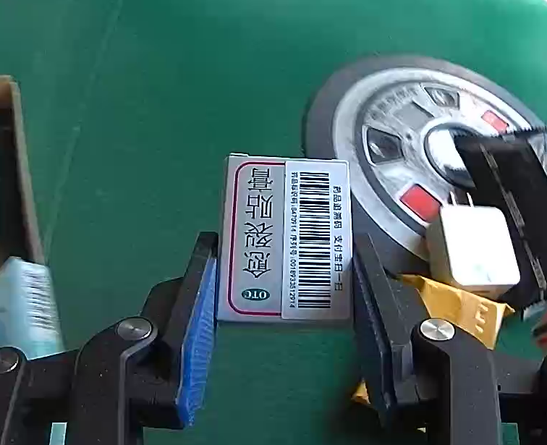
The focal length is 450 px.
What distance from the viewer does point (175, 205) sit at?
9.66 inches

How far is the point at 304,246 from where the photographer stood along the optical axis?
113 millimetres

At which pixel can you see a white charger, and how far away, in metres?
(476, 255), 0.226 metres

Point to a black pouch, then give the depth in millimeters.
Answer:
(527, 212), 242 millimeters

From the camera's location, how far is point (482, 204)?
0.265 metres

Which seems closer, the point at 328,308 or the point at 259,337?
the point at 328,308

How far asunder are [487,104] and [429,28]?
113 mm

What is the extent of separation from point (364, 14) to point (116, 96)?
252mm

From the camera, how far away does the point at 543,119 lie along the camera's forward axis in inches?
13.68

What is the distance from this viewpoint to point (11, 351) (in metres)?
0.073

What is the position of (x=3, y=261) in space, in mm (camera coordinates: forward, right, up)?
(197, -136, -25)

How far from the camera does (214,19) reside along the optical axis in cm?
34.8

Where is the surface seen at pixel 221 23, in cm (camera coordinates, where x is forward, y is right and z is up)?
(34.5, -4.4, 16.5)

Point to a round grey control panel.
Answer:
[389,132]

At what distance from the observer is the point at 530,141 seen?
0.264 meters

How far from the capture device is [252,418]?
191 millimetres

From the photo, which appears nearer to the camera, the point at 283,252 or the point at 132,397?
the point at 132,397

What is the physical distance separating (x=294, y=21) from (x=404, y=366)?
1.151 feet

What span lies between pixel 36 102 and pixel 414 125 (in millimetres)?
270

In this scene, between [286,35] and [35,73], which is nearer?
[35,73]
